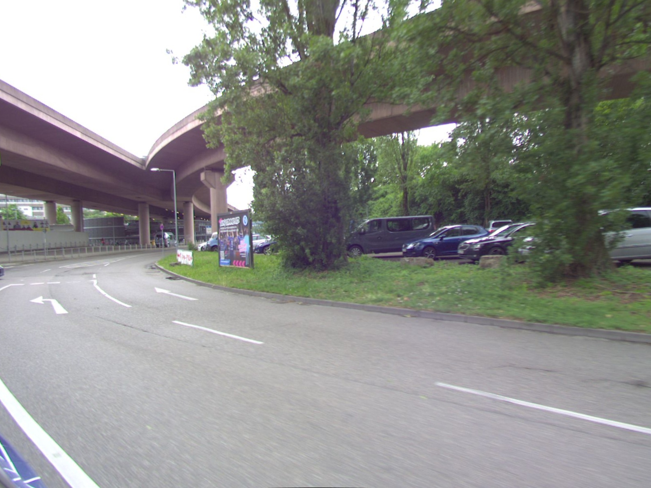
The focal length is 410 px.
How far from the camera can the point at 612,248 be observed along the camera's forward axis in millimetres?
9290

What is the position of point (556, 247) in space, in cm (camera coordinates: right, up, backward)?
(545, -8, -966)

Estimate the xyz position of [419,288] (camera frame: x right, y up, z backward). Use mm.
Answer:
(2384, -1103, -10375)

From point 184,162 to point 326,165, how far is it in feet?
152

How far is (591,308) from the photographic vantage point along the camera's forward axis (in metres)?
7.19

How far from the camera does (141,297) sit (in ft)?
39.4

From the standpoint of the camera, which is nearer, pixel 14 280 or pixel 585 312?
pixel 585 312

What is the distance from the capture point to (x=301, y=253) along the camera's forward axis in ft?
49.8

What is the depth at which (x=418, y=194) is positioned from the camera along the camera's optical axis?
136ft

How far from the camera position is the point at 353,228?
587 inches

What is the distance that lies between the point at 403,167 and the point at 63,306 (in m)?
39.1

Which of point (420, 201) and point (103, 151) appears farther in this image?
point (103, 151)

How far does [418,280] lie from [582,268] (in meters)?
3.87

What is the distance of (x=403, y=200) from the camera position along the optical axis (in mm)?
45159

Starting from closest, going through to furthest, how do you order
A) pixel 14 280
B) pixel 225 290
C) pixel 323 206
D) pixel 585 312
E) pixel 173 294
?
pixel 585 312
pixel 173 294
pixel 225 290
pixel 323 206
pixel 14 280

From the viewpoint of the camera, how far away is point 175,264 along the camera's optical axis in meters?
25.6

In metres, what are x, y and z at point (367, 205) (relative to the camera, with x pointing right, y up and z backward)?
(1.49, 1.34, -14.53)

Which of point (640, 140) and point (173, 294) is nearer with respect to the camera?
point (640, 140)

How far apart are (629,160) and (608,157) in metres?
1.83

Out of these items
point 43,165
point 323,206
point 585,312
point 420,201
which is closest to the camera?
point 585,312

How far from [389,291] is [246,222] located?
1003cm

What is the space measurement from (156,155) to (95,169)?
10.7 metres

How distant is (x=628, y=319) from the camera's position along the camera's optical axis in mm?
6546
